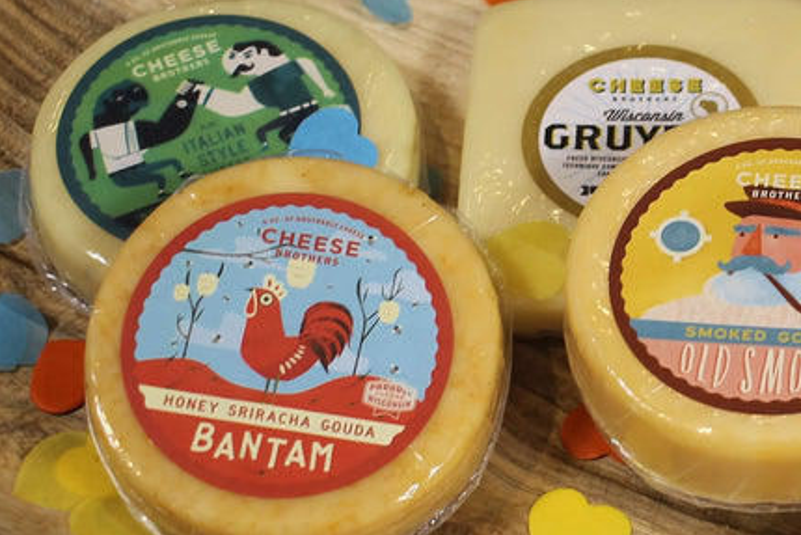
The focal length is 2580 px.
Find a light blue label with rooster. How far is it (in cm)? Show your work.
Position in the image: (285, 345)
Endpoints: (123, 384), (446, 304)
Size in pixels = √((446 - 123)² + (384 - 304)²) = 333 px
Real size ≈ 6.8 cm
Distance = focal length × real size / size in pixels = 2580 × 6.8 / 333 = 52.7 cm
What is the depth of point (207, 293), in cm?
53.3
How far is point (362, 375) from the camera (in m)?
0.525
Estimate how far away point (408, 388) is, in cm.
52.5
